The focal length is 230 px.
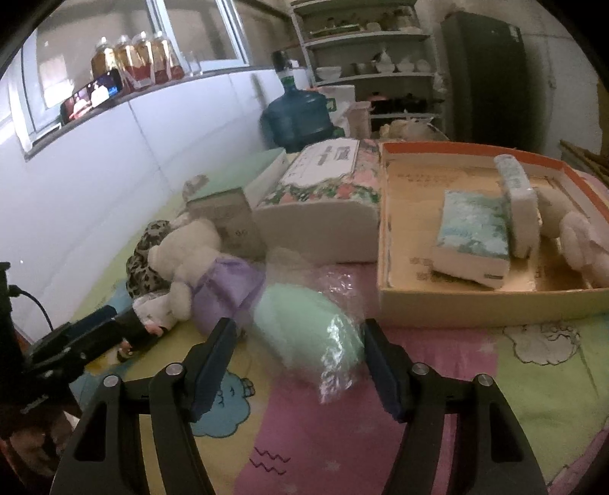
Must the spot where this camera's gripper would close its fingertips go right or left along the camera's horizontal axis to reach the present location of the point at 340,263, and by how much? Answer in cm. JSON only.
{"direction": "right", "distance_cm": 2.9}

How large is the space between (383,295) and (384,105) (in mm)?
1994

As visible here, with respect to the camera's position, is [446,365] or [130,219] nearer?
[446,365]

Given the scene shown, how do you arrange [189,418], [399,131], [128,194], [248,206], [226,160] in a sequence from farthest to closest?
[399,131]
[226,160]
[128,194]
[248,206]
[189,418]

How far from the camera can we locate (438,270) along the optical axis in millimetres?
132

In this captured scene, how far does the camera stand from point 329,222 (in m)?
0.146

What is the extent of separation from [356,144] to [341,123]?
1103mm

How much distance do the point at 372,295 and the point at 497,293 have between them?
7.9cm

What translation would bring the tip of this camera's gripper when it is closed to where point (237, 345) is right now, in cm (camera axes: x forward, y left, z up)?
(1.5, 4.2, -2.0)

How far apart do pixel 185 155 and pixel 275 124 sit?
490 millimetres

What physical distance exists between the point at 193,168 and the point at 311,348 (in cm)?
59.4

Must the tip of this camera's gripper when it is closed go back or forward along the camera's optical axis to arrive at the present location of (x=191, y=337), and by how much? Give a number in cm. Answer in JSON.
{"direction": "forward", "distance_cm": 3.0}

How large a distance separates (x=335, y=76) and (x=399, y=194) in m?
1.803

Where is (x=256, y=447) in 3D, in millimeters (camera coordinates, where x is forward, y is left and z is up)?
(92, 23, -98)

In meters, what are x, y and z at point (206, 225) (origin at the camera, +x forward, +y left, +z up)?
(0.177, 0.075, 0.028)

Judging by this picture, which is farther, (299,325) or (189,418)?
(299,325)

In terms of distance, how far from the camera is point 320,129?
84.9 centimetres

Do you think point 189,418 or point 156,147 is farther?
point 156,147

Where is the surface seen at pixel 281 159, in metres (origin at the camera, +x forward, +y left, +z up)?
(0.200, 0.017, 0.092)

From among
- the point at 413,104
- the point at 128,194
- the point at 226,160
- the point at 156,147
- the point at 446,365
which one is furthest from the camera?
the point at 413,104

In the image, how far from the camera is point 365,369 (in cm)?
10.5

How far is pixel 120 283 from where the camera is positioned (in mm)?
254

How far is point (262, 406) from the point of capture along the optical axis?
11.0 cm

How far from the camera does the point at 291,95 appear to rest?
0.779 m

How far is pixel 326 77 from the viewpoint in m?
1.402

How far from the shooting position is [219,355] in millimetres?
90

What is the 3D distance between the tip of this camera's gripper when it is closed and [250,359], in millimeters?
41
